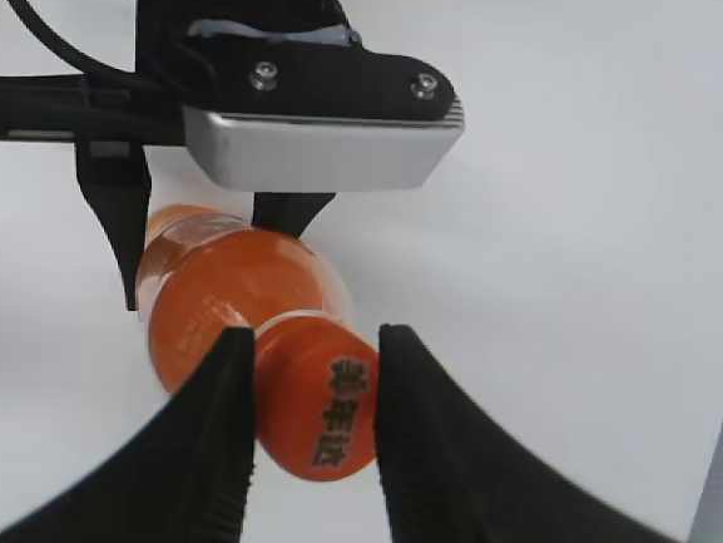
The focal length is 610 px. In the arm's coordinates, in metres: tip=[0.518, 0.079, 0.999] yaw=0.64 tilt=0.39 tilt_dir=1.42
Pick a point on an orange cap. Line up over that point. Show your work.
Orange cap: pixel (325, 408)
Going straight down, the gripper lands at: (319, 377)
Gap right in the picture ≈ -0.002 m
Gap up in the picture ≈ -0.002 m
Picture right, in the arm's axes = (cos(yaw), sin(yaw)) = (cos(0.64), sin(0.64)) = (0.802, 0.597)
Picture up, in the arm's axes = (-sin(yaw), cos(yaw)) = (-0.597, 0.802)
Move = gap right × picture right + gap up × picture up = -0.002 × (0.802, 0.597) + (-0.002) × (-0.597, 0.802) = (0.000, -0.003) m
Goal = tip + move = (0.518, 0.079) + (0.000, -0.003) = (0.518, 0.076) m
Length of the move = √(0.000² + (-0.003)²) = 0.003 m
Lined up before the move (within 0.02 m)? 0.003 < 0.02, so yes
